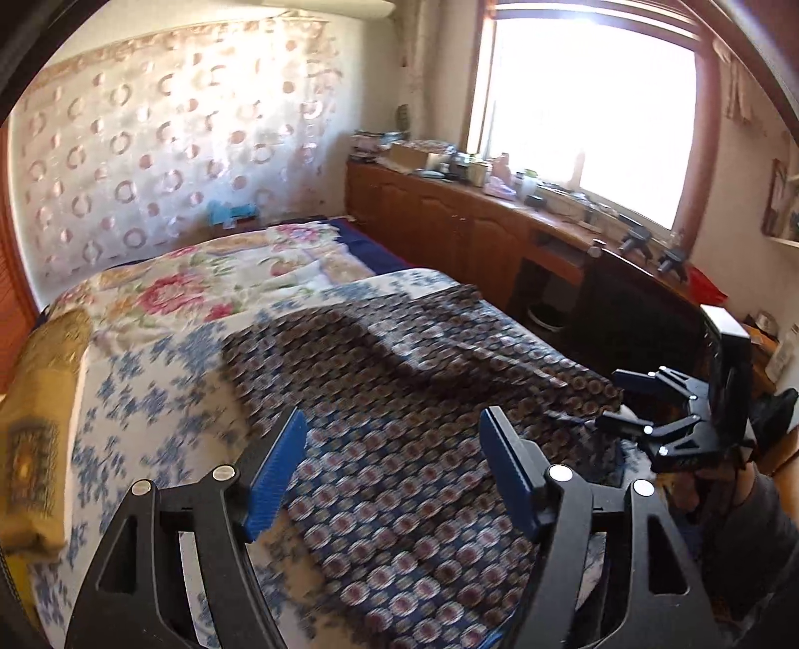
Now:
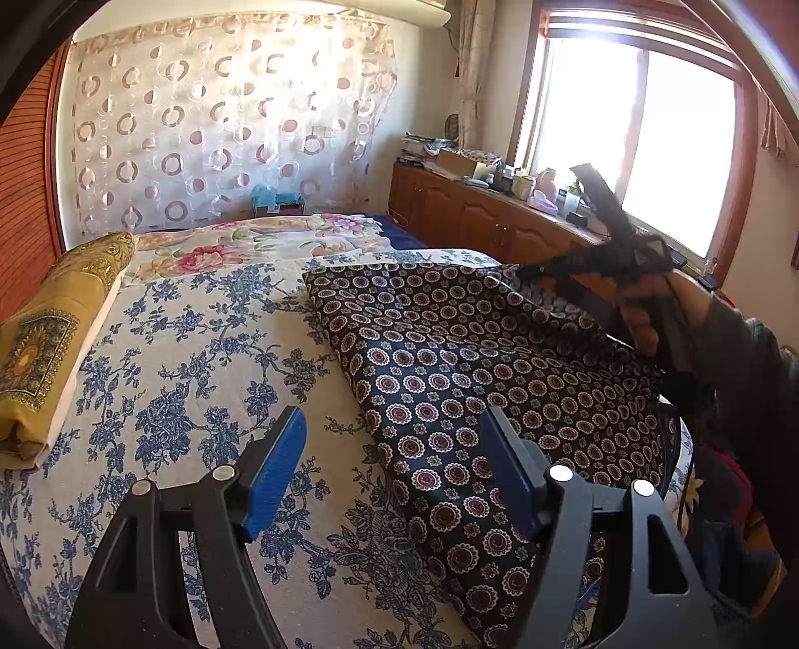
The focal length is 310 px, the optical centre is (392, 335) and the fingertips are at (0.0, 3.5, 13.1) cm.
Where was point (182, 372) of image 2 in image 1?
[160, 458]
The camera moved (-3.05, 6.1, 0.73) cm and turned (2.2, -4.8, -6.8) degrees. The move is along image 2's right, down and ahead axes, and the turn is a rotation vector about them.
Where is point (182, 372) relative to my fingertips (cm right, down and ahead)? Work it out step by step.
Same point in image 1: (160, 458)
Lens distortion: too large to triangulate
Depth: about 19.8 cm
Right of the camera: about -16.2 cm
Down from the camera: about 2.8 cm
Offset = (right, down, depth) - fingertips = (-16.2, 2.8, 19.8) - (0.0, 3.5, 13.1) = (-16.2, -0.7, 6.7) cm
Between the fingers? no
